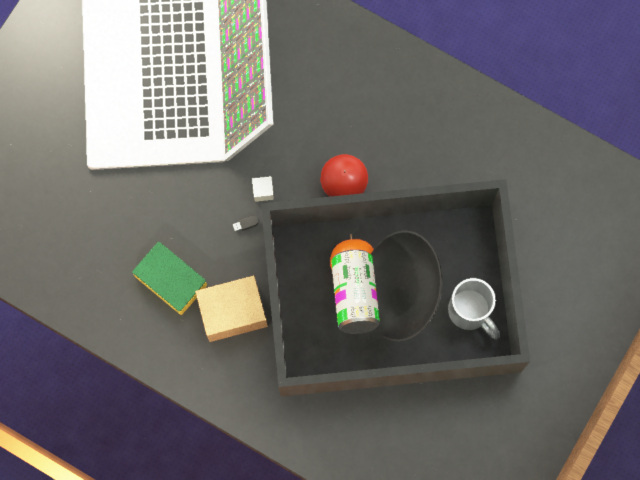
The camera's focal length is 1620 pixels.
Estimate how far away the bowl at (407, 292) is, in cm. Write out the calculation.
True span ≈ 17.2 cm
Opposite edges: (405, 231), (409, 338)
Apparent span = √((409 - 405)² + (338 - 231)²) = 107 px
Depth = focal length × true span / apparent span = 1620 × 17.2 / 107 = 260.4 cm
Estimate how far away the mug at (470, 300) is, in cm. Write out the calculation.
True span ≈ 8.1 cm
Opposite edges: (468, 279), (474, 328)
Apparent span = √((474 - 468)² + (328 - 279)²) = 49 px
Depth = focal length × true span / apparent span = 1620 × 8.1 / 49 = 267.8 cm
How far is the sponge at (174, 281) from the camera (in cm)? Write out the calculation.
True span ≈ 10.7 cm
Opposite edges: (145, 257), (194, 298)
Apparent span = √((194 - 145)² + (298 - 257)²) = 64 px
Depth = focal length × true span / apparent span = 1620 × 10.7 / 64 = 270.8 cm
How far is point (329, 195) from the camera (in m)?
2.704
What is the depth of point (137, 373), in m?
2.681
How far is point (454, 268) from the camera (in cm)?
271.5
